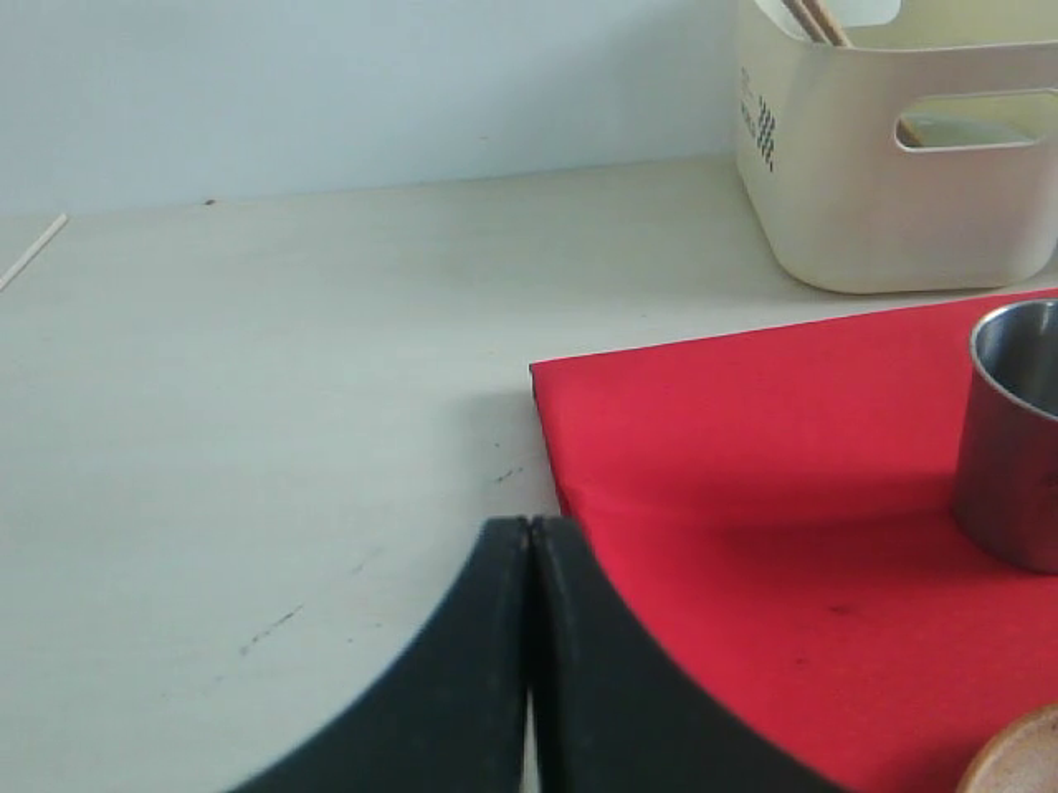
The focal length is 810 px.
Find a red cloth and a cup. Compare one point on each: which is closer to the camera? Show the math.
Red cloth: at (754, 479), depth ≈ 34.7 cm
Cup: at (1004, 499), depth ≈ 29.0 cm
Depths: 29.0 < 34.7
Closer: cup
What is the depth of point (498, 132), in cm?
64.8
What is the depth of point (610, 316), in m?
0.483
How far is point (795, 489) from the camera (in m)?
0.340
